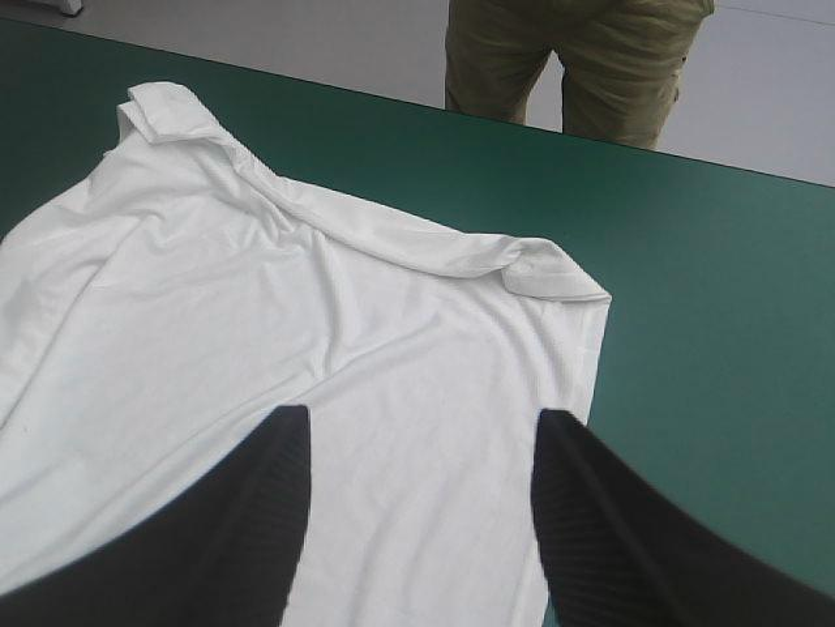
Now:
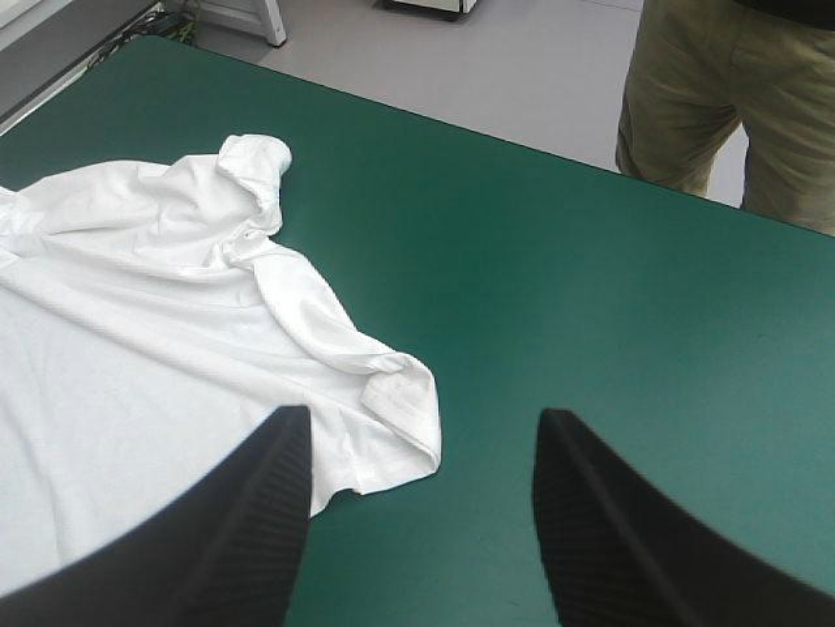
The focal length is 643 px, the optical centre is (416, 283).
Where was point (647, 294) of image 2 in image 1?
[469, 212]
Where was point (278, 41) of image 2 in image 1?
[73, 10]
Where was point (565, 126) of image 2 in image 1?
[391, 78]
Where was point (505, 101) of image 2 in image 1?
[329, 58]
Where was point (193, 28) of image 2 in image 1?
out of view
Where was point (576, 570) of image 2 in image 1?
on the gripper
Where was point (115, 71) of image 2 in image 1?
out of view
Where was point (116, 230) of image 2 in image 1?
out of view
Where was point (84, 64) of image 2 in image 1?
out of view
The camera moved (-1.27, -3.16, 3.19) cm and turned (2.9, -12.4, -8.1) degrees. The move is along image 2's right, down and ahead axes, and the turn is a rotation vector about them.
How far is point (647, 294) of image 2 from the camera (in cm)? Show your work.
Same point in image 1: (469, 212)
Lens distortion: small
Corrected for the turn = (469, 212) rotated by (-2.9, 12.4, 8.1) degrees = (621, 261)
Parallax in y = 261 − 294 = -33 px
Pixels from centre = 261 − 283 = -22 px
Depth = (focal length × move down − pixels from centre × move ahead) ÷ parallax = (643 × (-3.16) − (-22) × 3.19) ÷ (-33) = (-2031.88 − (-70.18)) ÷ (-33) = -1961.7 ÷ (-33) = 59.4 cm
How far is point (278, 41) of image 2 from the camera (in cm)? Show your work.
Same point in image 1: (73, 10)
Lens distortion: small
Corrected for the turn = (73, 10) rotated by (-2.9, 12.4, 8.1) degrees = (274, 35)
Parallax in y = 35 − 41 = -6 px, too small to triangulate
Estimated depth ≈ 255.0 cm
